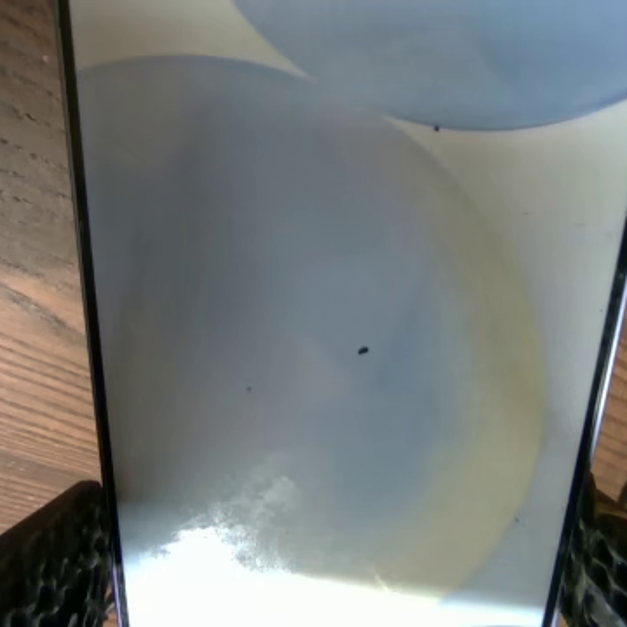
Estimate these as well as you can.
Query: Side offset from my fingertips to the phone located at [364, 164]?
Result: Right 0.3 centimetres
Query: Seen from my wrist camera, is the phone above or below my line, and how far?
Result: Up 5.7 centimetres
